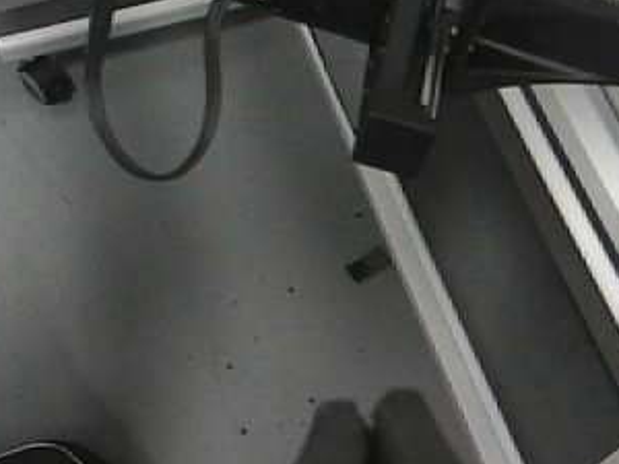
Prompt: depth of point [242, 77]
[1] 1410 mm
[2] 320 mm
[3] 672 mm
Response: 1

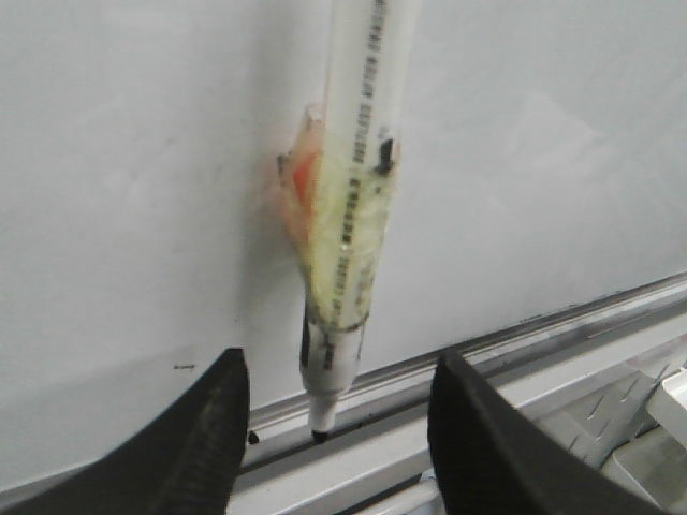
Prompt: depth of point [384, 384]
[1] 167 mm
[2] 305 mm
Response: 1

